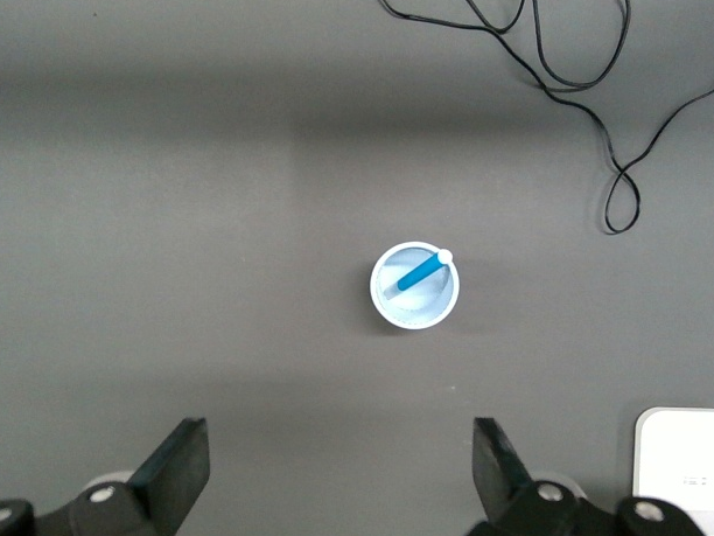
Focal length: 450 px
Please report the distance between the lens and the spot at pixel (453,41). Give it in mm. No need to be exact. Leave out the unit. 552
Depth to the spot at pixel (69,336), please. Give it in mm. No need to be exact. Leave out the unit. 595
In this picture, how far from the camera is the spot at pixel (194,216) in mm? No need to be exact. Leave out the unit. 579
does the spot at pixel (607,48) sit further than 400 millimetres away from the lens yes
What's the distance to the spot at pixel (634,291) from the camera position in mm? No need to be exact. Leave out the unit. 549
Can you tell if the spot at pixel (32,258) is more than 280 millimetres away from the camera? yes
Measure the straight-line distance from the spot at pixel (634,291) to the spot at pixel (662,94). Give it in mm. No need to be exact. Leave out the unit. 240
If I'm looking through this camera, how far away is the spot at pixel (662,94) in mm? No need to be exact. Leave out the unit. 539
